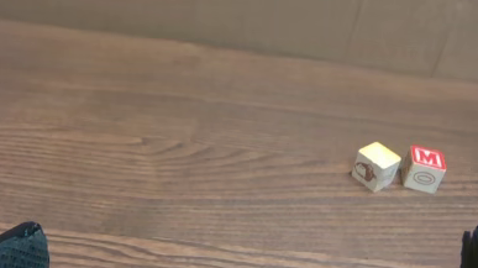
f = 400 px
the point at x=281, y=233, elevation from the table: 0.0 cm
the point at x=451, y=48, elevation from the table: 4.5 cm
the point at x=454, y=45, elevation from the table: 5.0 cm
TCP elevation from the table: 16.7 cm
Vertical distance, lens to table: 24.4 cm
